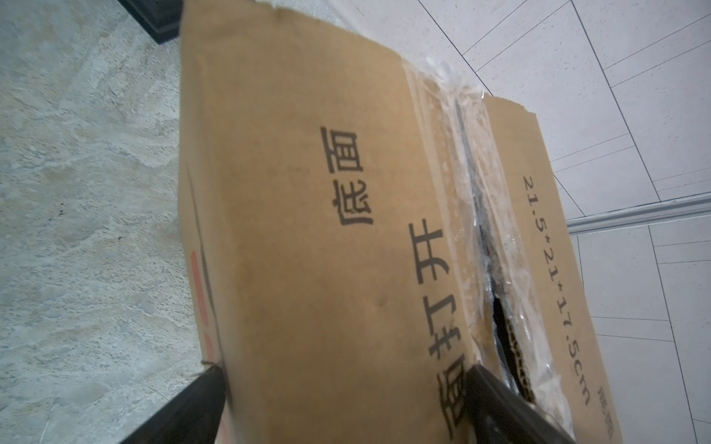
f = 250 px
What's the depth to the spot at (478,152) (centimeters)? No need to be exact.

It's 11 centimeters away.

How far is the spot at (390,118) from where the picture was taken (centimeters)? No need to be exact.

About 8 centimeters from the camera.

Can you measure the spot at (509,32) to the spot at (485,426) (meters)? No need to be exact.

My estimate is 0.47 meters.

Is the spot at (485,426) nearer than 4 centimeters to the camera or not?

No.

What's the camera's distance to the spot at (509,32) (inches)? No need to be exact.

14 inches, roughly.

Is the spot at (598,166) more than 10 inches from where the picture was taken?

Yes.

